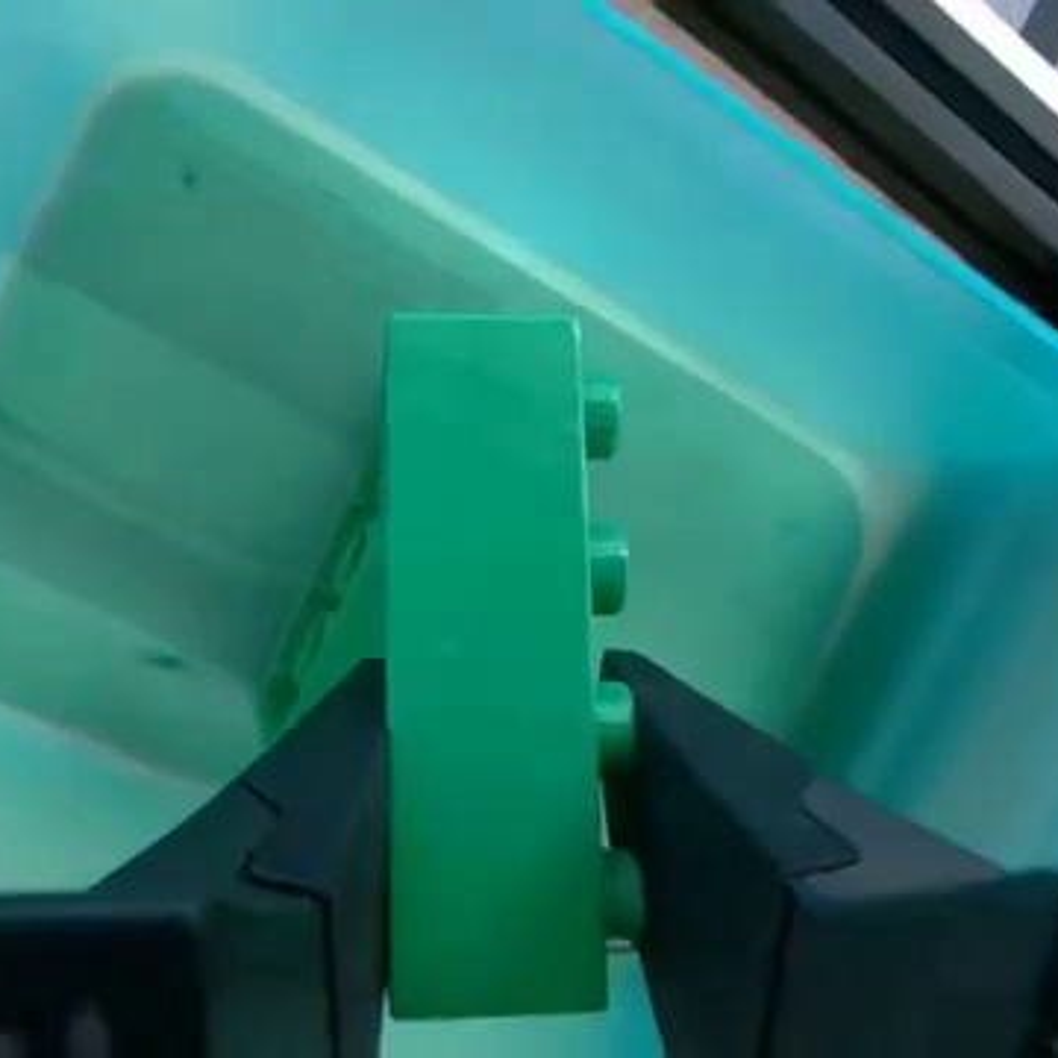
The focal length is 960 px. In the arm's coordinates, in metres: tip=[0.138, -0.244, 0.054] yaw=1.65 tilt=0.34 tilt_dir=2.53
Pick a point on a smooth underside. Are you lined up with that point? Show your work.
Smooth underside: pixel (439, 850)
Spot straight below the gripper: (505, 693)
Offset right in the picture ~ -0.014 m
Offset up in the picture ~ -0.007 m
Picture right, in the arm's axes = (cos(yaw), sin(yaw)) = (cos(1.65), sin(1.65)) = (-0.079, 0.997)
Picture up, in the arm's axes = (-sin(yaw), cos(yaw)) = (-0.997, -0.079)
Move = offset right * picture right + offset up * picture up = -0.014 * (-0.079, 0.997) + (-0.007) * (-0.997, -0.079) = (0.008, -0.013) m
New position = tip + move = (0.138, -0.244) + (0.008, -0.013) = (0.146, -0.257) m
Distance to move = sqrt(0.008**2 + (-0.013)**2) = 0.015 m
Lined up (within 0.02 m)? 0.015 < 0.02, so yes
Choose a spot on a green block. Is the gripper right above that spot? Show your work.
Green block: pixel (483, 589)
Spot straight below the gripper: (505, 693)
Offset right in the picture ~ -0.008 m
Offset up in the picture ~ 0.015 m
Picture right, in the arm's axes = (cos(yaw), sin(yaw)) = (cos(1.65), sin(1.65)) = (-0.079, 0.997)
Picture up, in the arm's axes = (-sin(yaw), cos(yaw)) = (-0.997, -0.079)
Move = offset right * picture right + offset up * picture up = -0.008 * (-0.079, 0.997) + 0.015 * (-0.997, -0.079) = (-0.014, -0.009) m
New position = tip + move = (0.138, -0.244) + (-0.014, -0.009) = (0.124, -0.253) m
Distance to move = sqrt((-0.014)**2 + (-0.009)**2) = 0.017 m
Lined up (within 0.02 m)? 0.017 < 0.02, so yes
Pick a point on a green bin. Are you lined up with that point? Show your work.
Green bin: pixel (42, 618)
Spot straight below the gripper: (505, 693)
Offset right in the picture ~ -0.059 m
Offset up in the picture ~ -0.001 m
Picture right, in the arm's axes = (cos(yaw), sin(yaw)) = (cos(1.65), sin(1.65)) = (-0.079, 0.997)
Picture up, in the arm's axes = (-sin(yaw), cos(yaw)) = (-0.997, -0.079)
Move = offset right * picture right + offset up * picture up = -0.059 * (-0.079, 0.997) + (-0.001) * (-0.997, -0.079) = (0.006, -0.059) m
New position = tip + move = (0.138, -0.244) + (0.006, -0.059) = (0.144, -0.303) m
Distance to move = sqrt(0.006**2 + (-0.059)**2) = 0.059 m
Lined up (within 0.02 m)? 0.059 >= 0.02, so no
